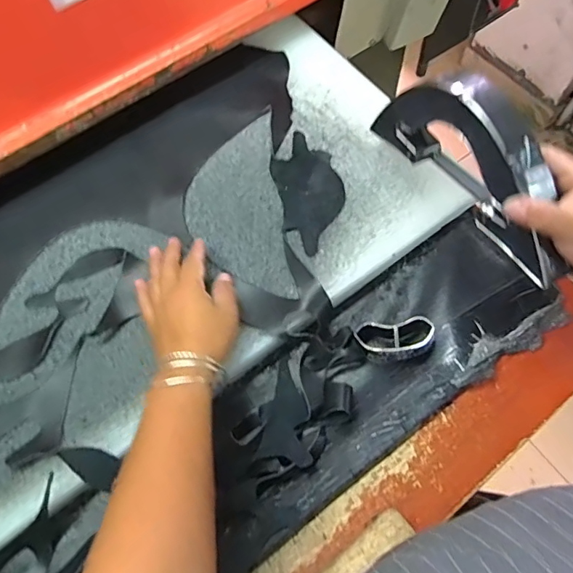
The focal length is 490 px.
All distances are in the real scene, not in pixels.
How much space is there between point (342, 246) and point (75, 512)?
372 mm

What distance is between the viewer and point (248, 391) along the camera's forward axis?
1.730ft

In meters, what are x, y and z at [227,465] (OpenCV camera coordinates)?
(-0.054, 0.165, 0.478)

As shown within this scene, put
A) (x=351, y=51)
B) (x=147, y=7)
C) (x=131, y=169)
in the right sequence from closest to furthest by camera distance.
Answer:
(x=147, y=7) → (x=131, y=169) → (x=351, y=51)

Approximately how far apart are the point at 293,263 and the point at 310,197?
0.09 metres

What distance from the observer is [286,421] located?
495 millimetres

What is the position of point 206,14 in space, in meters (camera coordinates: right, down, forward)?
(-0.097, -0.330, 0.567)

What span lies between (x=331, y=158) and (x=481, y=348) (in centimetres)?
27.5

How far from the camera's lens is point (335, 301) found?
0.52 metres

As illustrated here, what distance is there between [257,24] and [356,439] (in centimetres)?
50.2

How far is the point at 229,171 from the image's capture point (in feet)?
1.92

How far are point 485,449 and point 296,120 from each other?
427mm

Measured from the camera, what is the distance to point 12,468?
47.1cm

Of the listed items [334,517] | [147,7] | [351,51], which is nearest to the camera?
[334,517]

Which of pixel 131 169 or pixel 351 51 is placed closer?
pixel 131 169

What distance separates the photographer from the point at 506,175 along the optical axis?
15.09 inches

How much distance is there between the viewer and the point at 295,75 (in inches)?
24.90

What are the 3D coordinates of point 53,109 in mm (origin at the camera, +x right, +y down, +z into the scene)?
(-262, -200, 541)

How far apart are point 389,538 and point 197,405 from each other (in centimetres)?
19.4

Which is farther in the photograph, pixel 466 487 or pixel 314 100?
pixel 314 100

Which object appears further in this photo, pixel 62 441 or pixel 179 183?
pixel 179 183

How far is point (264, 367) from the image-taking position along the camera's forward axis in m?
0.54

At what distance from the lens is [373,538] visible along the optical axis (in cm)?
43.0
